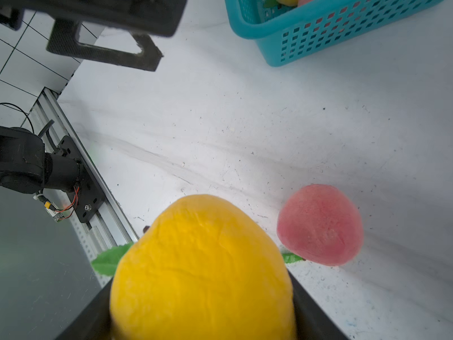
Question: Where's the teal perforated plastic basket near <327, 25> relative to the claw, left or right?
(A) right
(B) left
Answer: (A) right

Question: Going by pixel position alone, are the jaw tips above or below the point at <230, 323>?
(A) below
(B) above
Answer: (B) above

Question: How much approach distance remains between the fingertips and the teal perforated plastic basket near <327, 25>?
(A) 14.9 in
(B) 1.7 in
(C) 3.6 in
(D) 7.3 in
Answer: (D) 7.3 in

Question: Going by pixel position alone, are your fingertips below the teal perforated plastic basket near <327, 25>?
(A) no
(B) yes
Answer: (B) yes

